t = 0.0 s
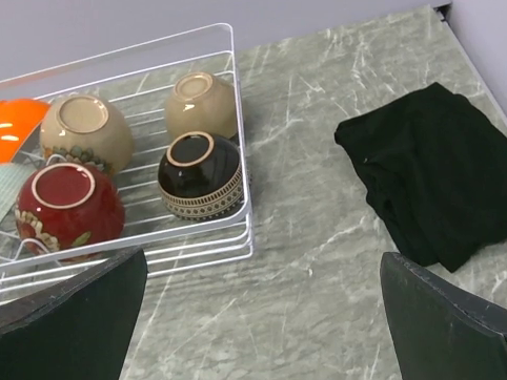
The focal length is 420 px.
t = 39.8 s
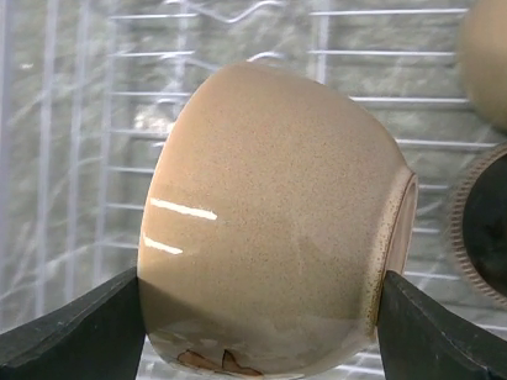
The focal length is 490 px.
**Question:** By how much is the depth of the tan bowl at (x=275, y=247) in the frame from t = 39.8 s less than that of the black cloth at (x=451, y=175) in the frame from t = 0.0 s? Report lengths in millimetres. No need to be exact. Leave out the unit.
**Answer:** 303

